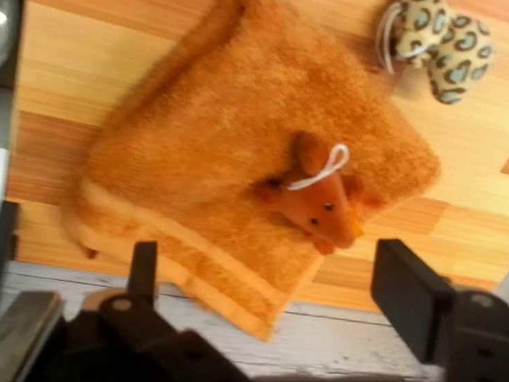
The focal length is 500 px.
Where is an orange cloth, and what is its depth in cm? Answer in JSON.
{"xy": [230, 114], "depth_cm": 29.4}
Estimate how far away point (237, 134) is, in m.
0.303
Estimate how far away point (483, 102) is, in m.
0.334
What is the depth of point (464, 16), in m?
0.284
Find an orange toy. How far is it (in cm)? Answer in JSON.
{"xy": [323, 203], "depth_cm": 31.7}
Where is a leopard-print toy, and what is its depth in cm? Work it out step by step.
Pixel: (460, 50)
Edges: (383, 13), (483, 76)
Size in the image = √((483 - 383)² + (76 - 13)²) = 118 px
Physical size ≈ 6.6 cm
Distance = focal length × physical size / size in the image = 500 × 6.6 / 118 = 28.0 cm
